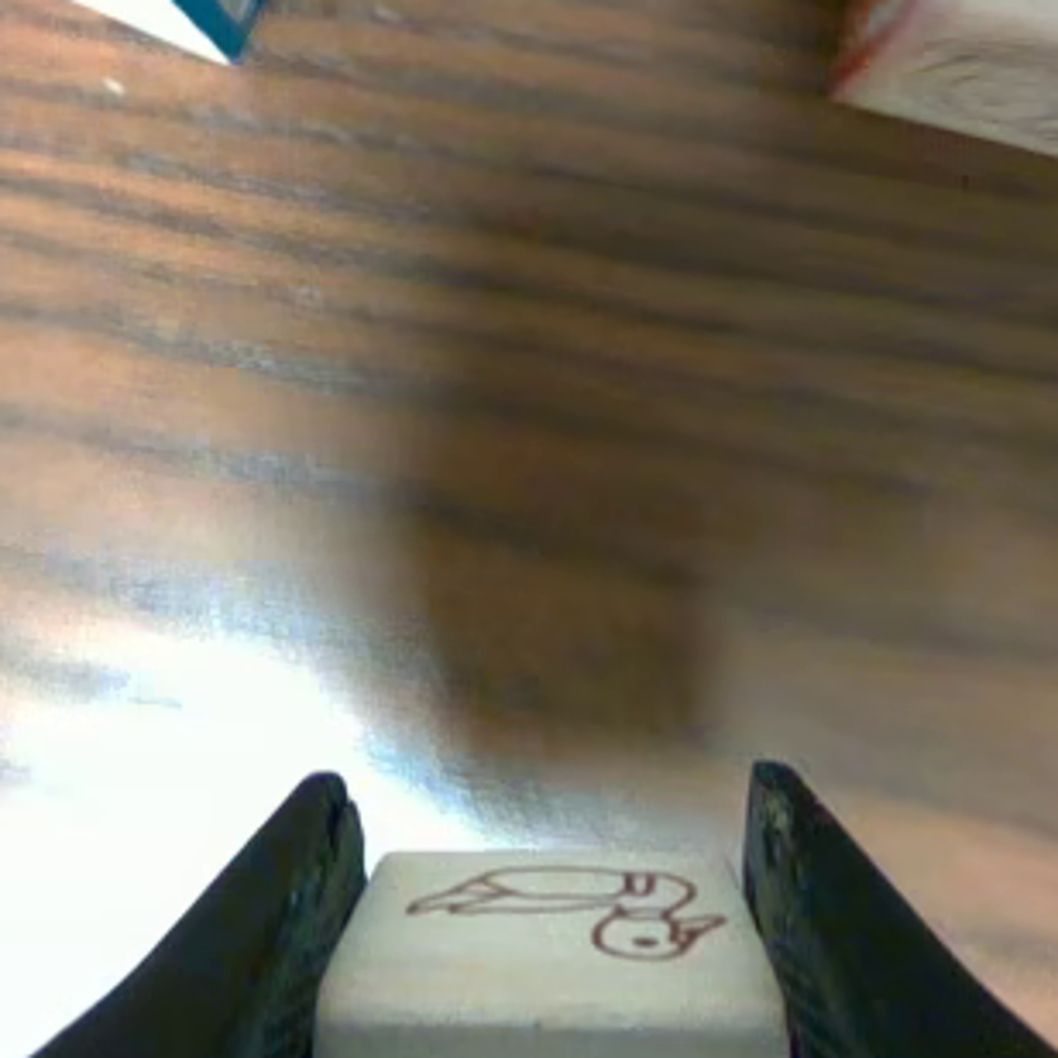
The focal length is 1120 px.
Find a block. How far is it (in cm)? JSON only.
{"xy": [558, 963], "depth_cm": 7.6}
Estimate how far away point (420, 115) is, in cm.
12.4
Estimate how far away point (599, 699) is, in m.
0.13
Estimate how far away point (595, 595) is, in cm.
12.8
